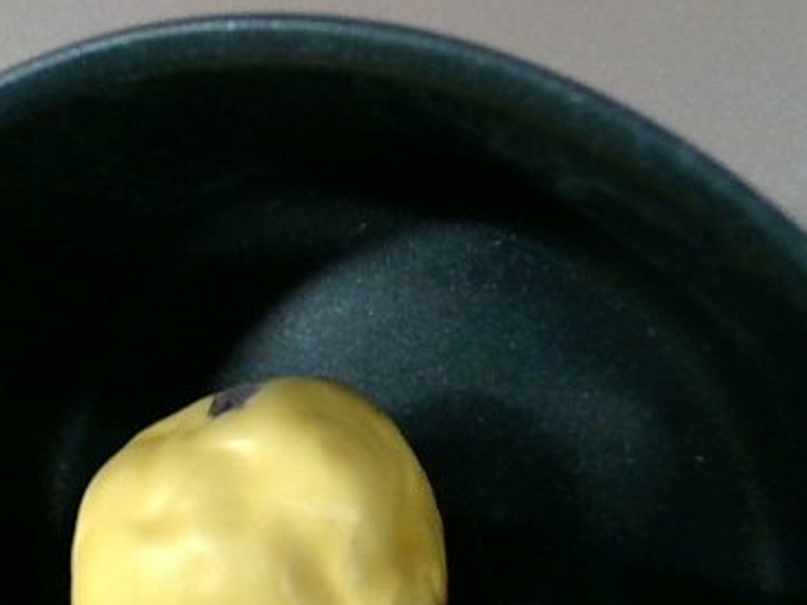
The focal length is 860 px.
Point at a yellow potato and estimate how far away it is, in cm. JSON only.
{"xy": [258, 564], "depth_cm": 11.9}
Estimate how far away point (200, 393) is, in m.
0.180
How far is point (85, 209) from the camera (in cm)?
14.2
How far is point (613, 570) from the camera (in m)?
0.159
